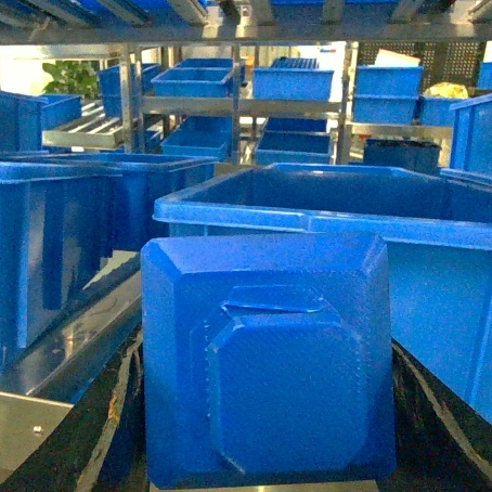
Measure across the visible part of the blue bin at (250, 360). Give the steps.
True size ≈ 4.2 cm
Edges: (144, 364), (390, 356)
Apparent size = √((390 − 144)² + (364 − 356)²) = 246 px
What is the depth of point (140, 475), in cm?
7.7
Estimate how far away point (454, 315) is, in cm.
30.4
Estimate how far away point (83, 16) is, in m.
1.07
